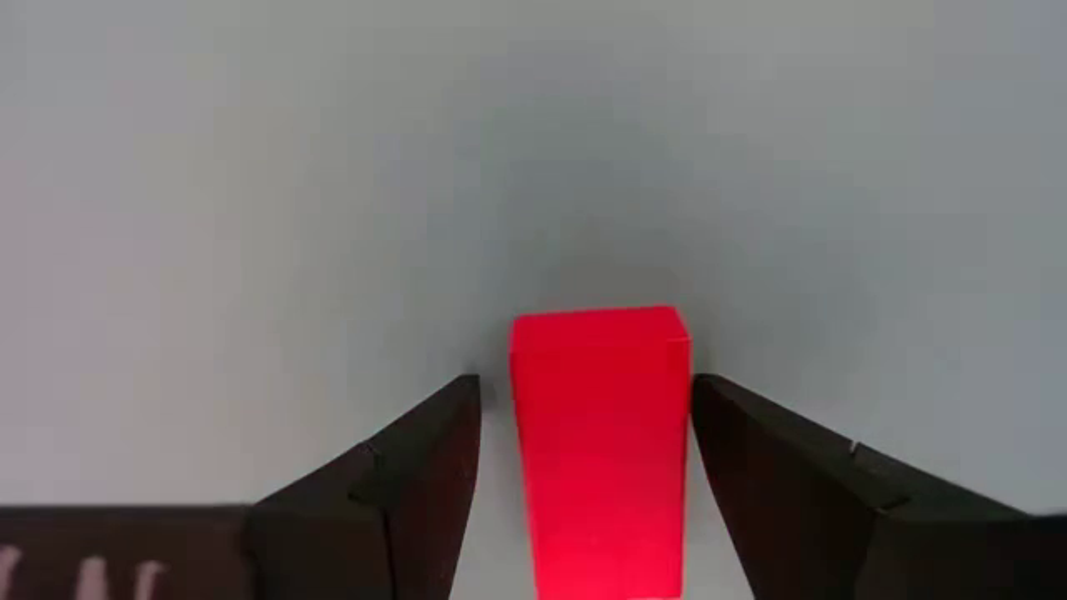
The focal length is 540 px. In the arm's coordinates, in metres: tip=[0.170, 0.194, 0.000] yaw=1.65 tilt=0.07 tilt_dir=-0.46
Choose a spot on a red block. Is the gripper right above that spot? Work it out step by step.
Red block: pixel (596, 450)
Spot straight below the gripper: (587, 393)
Error right in the image ≈ 0.001 m
Error up in the image ≈ -0.005 m
Image right, in the arm's axes = (cos(yaw), sin(yaw)) = (cos(1.65), sin(1.65)) = (-0.079, 0.997)
Image up, in the arm's axes = (-sin(yaw), cos(yaw)) = (-0.997, -0.079)
Move = error right × image right + error up × image up = 0.001 × (-0.079, 0.997) + (-0.005) × (-0.997, -0.079) = (0.005, 0.001) m
Target = tip + move = (0.170, 0.194) + (0.005, 0.001) = (0.175, 0.195) m
Length of the move = √(0.005² + 0.001²) = 0.005 m
Lined up (within 0.02 m)? 0.005 < 0.02, so yes
